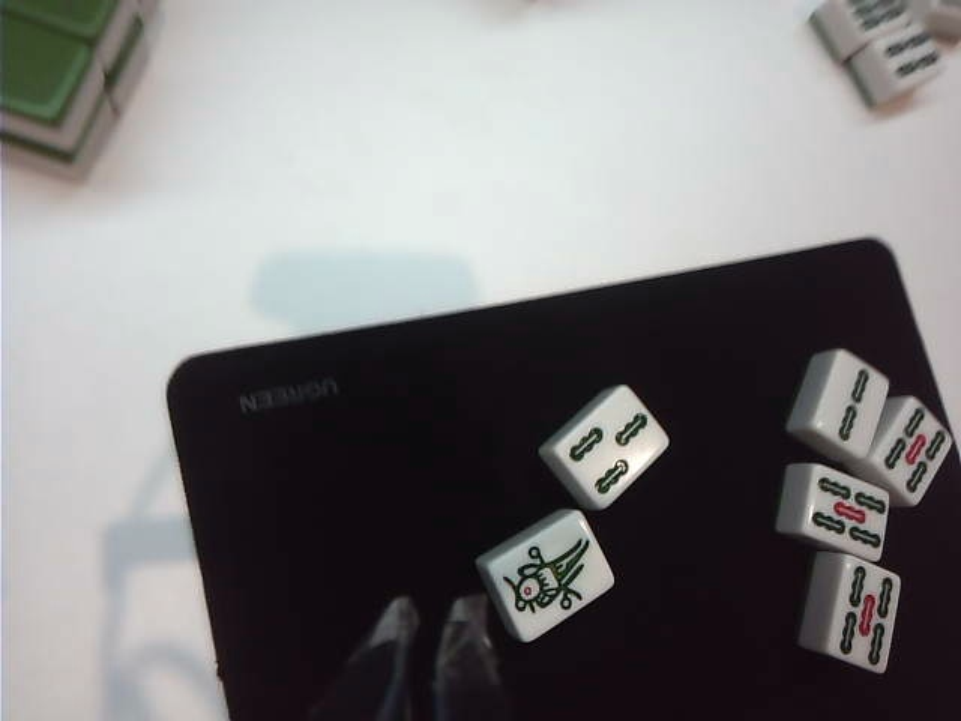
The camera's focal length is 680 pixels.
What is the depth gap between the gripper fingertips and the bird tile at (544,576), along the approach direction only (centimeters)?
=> Approx. 12.0 centimeters.
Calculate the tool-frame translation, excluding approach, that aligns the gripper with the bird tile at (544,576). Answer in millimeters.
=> Shift 27 millimeters right and 114 millimeters down.
